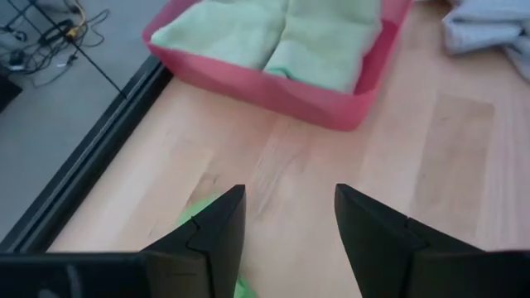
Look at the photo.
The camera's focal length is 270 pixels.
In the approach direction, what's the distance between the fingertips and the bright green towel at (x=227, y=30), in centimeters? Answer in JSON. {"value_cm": 24.6}
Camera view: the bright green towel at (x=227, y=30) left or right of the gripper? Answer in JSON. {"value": "left"}
